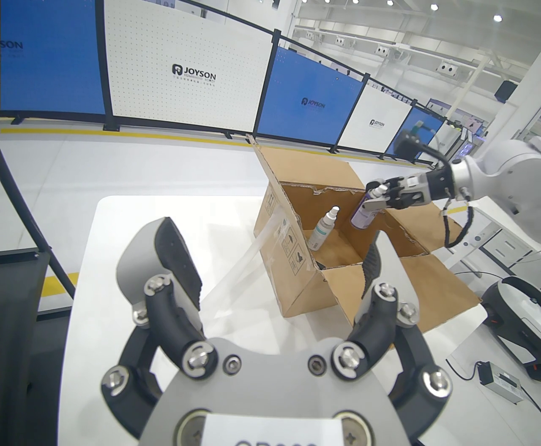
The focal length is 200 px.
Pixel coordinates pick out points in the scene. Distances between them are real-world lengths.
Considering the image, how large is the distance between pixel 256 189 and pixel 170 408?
6.139 feet

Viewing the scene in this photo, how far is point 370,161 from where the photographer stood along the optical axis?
357.5cm

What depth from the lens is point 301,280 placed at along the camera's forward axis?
1.077ft

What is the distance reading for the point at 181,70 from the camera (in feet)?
6.014

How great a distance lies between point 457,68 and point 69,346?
7007 mm

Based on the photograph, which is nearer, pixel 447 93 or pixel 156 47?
pixel 156 47

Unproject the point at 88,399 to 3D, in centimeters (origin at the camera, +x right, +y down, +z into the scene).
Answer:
(-23.7, 22.3, 22.9)

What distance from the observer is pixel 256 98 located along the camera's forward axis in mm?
2286

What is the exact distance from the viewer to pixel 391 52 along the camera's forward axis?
467.5 cm

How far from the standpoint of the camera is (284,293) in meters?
0.382

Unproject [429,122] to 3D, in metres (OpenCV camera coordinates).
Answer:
(2.993, -1.960, 3.766)

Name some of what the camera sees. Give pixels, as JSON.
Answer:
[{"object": "grey power brick", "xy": [504, 380]}]

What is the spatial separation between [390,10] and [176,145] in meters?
6.417

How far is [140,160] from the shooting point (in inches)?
66.02

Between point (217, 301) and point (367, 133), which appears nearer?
point (217, 301)

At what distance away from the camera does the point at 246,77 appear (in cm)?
209.3

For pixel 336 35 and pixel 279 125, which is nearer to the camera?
pixel 279 125

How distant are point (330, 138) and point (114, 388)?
348.1cm
